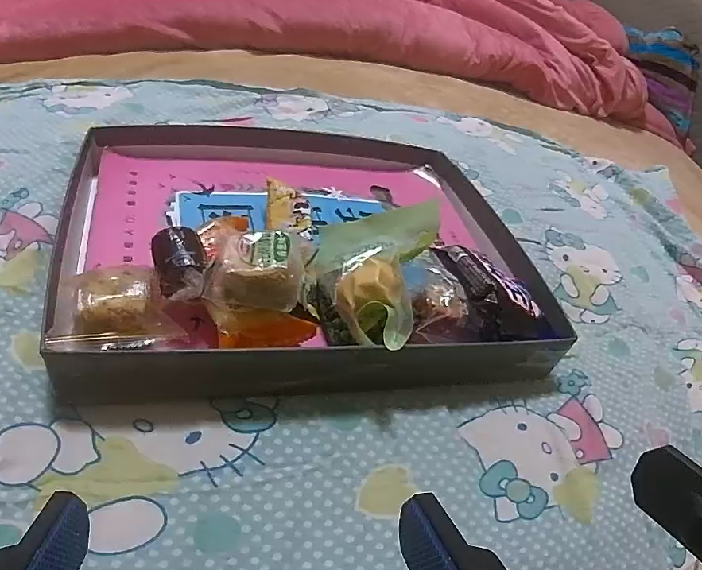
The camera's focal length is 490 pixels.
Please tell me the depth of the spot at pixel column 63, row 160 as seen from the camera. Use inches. Depth: 12.9 inches.
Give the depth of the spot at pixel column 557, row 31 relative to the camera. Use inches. The depth is 37.5 inches.
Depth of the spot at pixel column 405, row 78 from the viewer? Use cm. Around 70.6 centimetres.
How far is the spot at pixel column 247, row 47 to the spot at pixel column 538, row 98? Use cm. approx 59.4 centimetres
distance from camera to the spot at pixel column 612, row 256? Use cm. About 45.8 centimetres.
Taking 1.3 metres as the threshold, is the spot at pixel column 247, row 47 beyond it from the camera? No
